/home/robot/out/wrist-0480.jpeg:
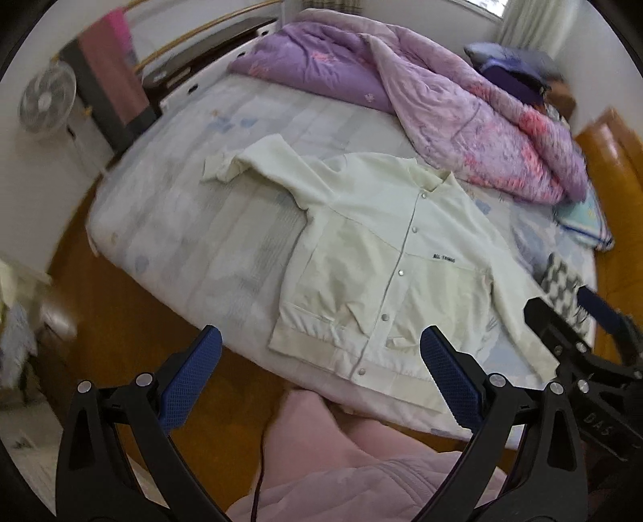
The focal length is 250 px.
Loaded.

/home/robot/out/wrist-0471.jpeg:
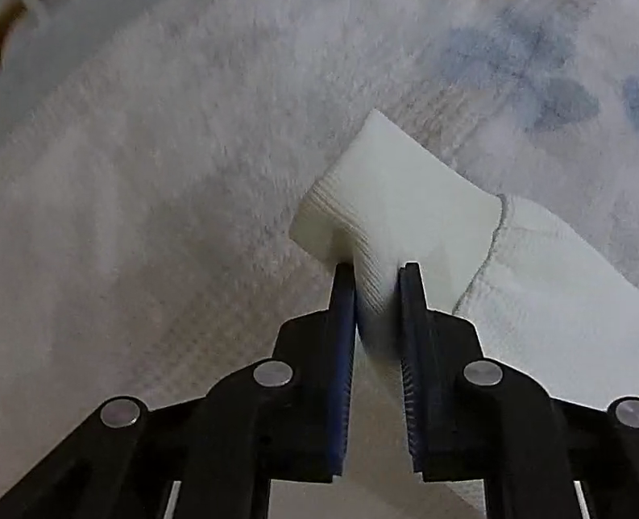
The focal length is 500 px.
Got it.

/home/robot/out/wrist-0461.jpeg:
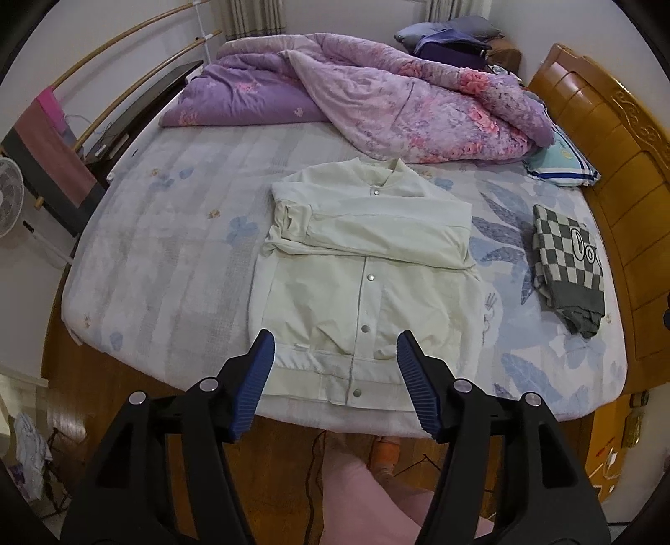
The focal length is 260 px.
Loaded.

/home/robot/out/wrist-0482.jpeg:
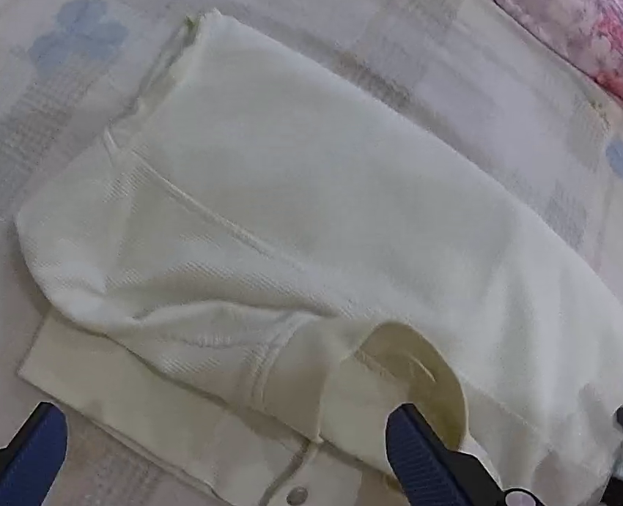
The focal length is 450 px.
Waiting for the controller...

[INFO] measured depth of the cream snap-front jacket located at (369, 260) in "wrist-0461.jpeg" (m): 0.57
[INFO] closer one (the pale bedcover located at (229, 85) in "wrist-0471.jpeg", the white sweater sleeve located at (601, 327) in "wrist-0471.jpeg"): white sweater sleeve
